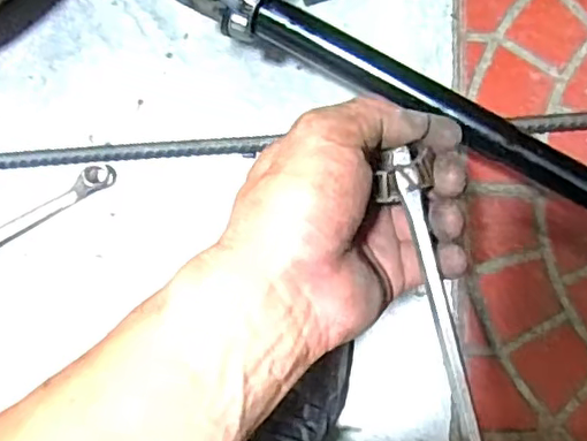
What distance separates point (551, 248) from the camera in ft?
1.625

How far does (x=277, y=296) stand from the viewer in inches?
10.41

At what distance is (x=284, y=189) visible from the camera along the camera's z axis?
0.269 meters

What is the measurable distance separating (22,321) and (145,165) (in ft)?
0.519

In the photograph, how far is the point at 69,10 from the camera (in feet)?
1.837

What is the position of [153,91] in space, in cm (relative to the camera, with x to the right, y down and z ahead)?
(-11.0, -10.1, 54.5)

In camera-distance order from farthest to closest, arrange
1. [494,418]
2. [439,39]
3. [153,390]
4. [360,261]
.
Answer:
[439,39], [494,418], [360,261], [153,390]

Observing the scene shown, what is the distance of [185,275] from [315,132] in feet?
0.262

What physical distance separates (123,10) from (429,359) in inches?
14.45

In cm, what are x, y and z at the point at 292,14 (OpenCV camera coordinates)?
(0.0, -13.3, 44.2)

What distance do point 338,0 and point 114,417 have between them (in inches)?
15.49

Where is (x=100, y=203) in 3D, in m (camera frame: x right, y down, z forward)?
(-0.149, -0.013, 0.534)

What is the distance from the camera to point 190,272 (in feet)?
0.862

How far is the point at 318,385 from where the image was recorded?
44.3 centimetres

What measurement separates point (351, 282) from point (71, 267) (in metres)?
0.320

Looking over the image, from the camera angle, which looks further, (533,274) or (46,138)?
(46,138)

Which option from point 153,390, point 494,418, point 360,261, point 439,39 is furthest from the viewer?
point 439,39

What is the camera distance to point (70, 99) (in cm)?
55.2

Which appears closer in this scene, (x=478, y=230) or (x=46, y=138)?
(x=478, y=230)

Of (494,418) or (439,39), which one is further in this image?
(439,39)

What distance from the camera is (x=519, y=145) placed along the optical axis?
424 mm

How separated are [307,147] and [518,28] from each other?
324 mm

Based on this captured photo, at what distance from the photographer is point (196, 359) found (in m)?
0.251
